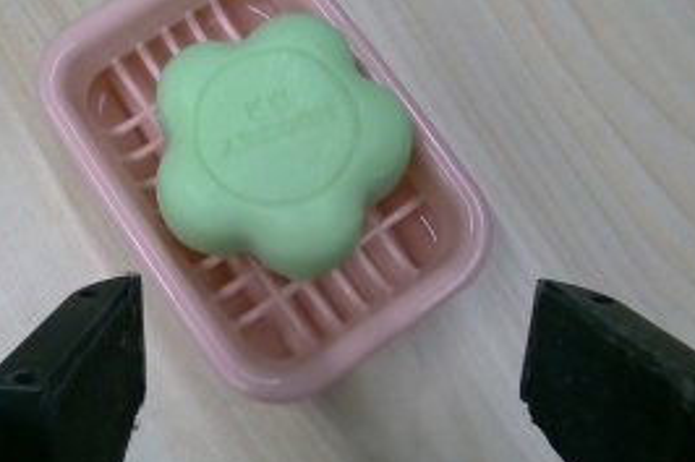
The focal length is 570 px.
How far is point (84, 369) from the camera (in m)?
0.072
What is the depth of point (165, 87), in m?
0.134
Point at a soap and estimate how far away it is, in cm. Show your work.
Location: (280, 139)
Opposite edges: (201, 252), (339, 34)
Apparent size = √((339 − 201)² + (252 − 34)²) = 258 px
Real size ≈ 6.1 cm
Distance from the camera = focal length × real size / apparent size = 570 × 6.1 / 258 = 13.5 cm
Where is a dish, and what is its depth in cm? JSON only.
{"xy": [448, 262], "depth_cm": 14.5}
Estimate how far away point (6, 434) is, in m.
0.065
